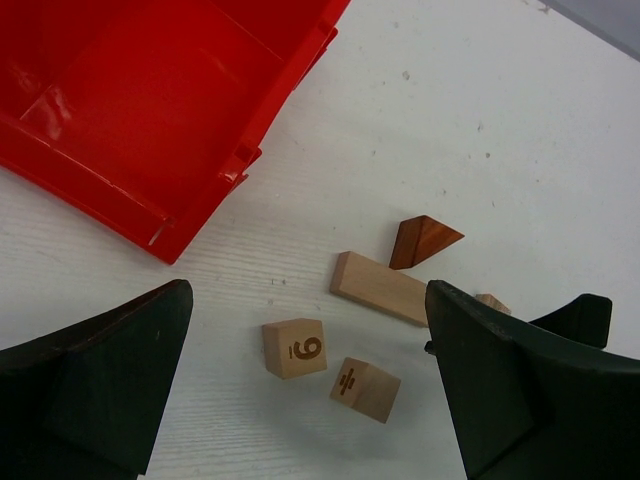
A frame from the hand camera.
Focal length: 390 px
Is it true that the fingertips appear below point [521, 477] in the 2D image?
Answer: No.
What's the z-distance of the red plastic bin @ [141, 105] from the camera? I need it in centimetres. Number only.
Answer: 23.4
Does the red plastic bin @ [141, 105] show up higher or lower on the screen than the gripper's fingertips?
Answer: Higher.
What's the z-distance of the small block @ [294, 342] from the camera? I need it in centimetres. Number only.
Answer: 22.9
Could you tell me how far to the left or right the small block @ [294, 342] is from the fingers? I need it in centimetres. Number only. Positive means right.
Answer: -1.0
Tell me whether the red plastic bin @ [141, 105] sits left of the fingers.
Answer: Yes.
